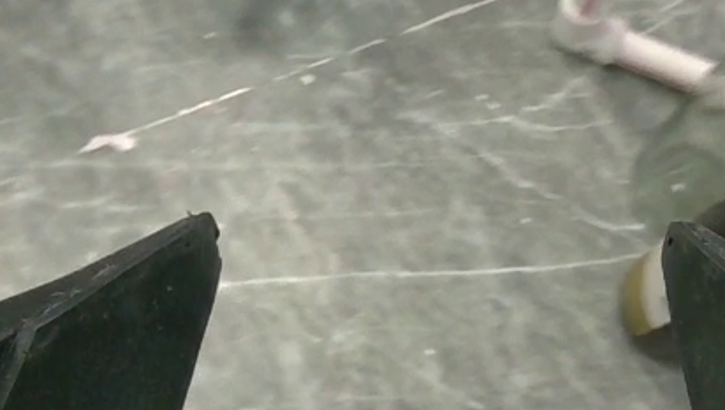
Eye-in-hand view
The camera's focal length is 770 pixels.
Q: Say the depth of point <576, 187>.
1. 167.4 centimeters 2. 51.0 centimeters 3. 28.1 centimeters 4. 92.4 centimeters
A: 2.
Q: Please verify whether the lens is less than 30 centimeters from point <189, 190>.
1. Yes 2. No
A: 2.
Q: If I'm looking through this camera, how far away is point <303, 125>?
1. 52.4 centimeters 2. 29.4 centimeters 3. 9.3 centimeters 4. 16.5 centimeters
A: 1.
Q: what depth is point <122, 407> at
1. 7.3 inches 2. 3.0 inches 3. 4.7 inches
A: 3.
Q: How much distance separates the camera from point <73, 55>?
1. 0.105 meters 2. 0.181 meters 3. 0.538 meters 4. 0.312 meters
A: 3.
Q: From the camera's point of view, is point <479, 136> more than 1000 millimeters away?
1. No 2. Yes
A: 1.
